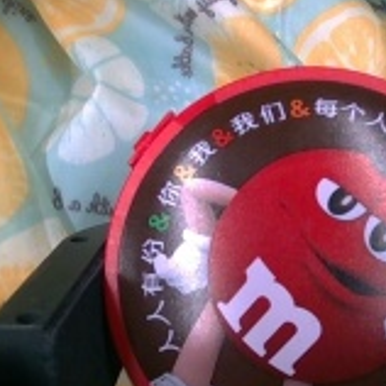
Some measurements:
The distance from the camera to point (111, 289) is 0.083 m.
The round candy tub at pixel (309, 274) appears at a camera distance of 0.078 m.
Seen from the camera, of point (321, 282) and point (133, 20) the further one is point (133, 20).
The estimated depth of point (59, 49) from the camera is 0.164 m.
Along the camera's viewing axis, point (143, 326) is 0.081 m out.
Looking at point (162, 323) and point (269, 27), what sits nearer the lens is point (162, 323).
